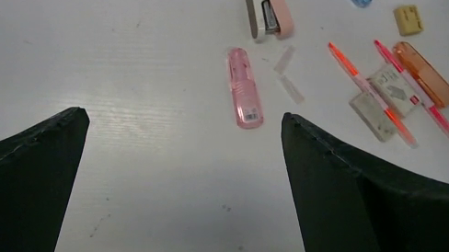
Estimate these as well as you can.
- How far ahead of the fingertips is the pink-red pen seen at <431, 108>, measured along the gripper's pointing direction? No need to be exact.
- about 15 centimetres
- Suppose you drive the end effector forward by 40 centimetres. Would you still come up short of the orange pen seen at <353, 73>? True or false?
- false
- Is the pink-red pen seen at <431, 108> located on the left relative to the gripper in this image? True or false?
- false
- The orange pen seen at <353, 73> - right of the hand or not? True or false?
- true
